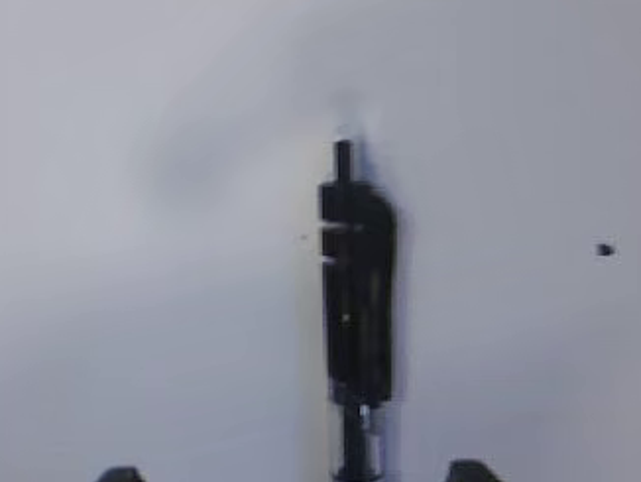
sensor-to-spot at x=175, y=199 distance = 0.21 meters
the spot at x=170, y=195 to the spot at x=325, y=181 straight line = 0.03 meters
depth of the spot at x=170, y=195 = 0.21 meters
